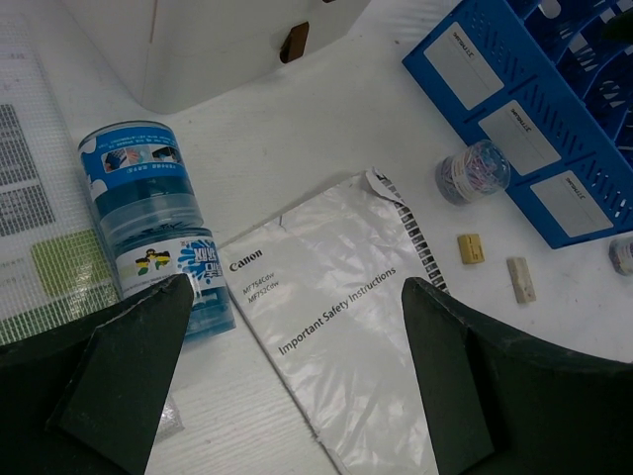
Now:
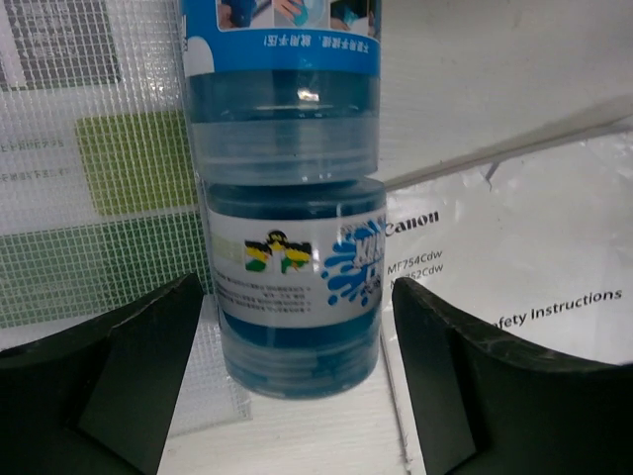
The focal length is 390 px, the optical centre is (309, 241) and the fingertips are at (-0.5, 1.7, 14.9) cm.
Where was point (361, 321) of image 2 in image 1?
[209, 292]
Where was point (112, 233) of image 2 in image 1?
[58, 304]
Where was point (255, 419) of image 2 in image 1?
[186, 425]
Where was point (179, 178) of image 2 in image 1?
[97, 264]
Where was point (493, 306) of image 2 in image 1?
[324, 298]
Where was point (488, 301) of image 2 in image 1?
[318, 296]
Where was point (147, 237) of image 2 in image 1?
[83, 303]
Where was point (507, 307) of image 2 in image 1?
[332, 297]
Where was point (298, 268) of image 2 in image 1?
[164, 265]
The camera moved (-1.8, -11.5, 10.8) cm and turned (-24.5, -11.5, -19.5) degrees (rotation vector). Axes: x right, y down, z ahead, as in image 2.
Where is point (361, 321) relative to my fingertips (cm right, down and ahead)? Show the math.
Match in image 1: (209, 292)
Lens distortion: small
Corrected for the turn = (209, 292) rotated by (24.5, 11.5, 19.5) degrees = (304, 101)
Disparity in y = 101 - 321 = -220 px
Pixels from centre = 101 - 241 = -140 px
Depth = (focal length * move down - pixels from centre * move ahead) / disparity = (390 * (-11.5) - (-140) * 10.8) / (-220) = (-4485 - (-1512)) / (-220) = -2973 / (-220) = 13.5 cm
Right of the camera = (x - centre x) * depth / focal length = (361 - 309) * 13.5 / 390 = 1.8 cm
Down from the camera = (y - centre y) * depth / focal length = (321 - 241) * 13.5 / 390 = 2.8 cm
From the fingertips = (right, down, depth) - fingertips = (1.8, 2.8, 13.5) - (-0.5, 1.7, 14.9) = (2.3, 1.1, -1.4) cm
Between the fingers? maybe
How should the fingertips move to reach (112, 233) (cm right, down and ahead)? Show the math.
Match in image 1: (58, 304)
Lens distortion: small
Corrected for the turn = (58, 304) rotated by (24.5, 11.5, 19.5) degrees = (166, 66)
Disparity in y = 66 - 233 = -167 px
Pixels from centre = 66 - 241 = -175 px
Depth = (focal length * move down - pixels from centre * move ahead) / disparity = (390 * (-11.5) - (-175) * 10.8) / (-167) = (-4485 - (-1890)) / (-167) = -2595 / (-167) = 15.5 cm
Right of the camera = (x - centre x) * depth / focal length = (112 - 309) * 15.5 / 390 = -7.8 cm
Down from the camera = (y - centre y) * depth / focal length = (233 - 241) * 15.5 / 390 = -0.3 cm
From the fingertips = (right, down, depth) - fingertips = (-7.8, -0.3, 15.5) - (-0.5, 1.7, 14.9) = (-7.3, -2.0, 0.6) cm
Between the fingers? no
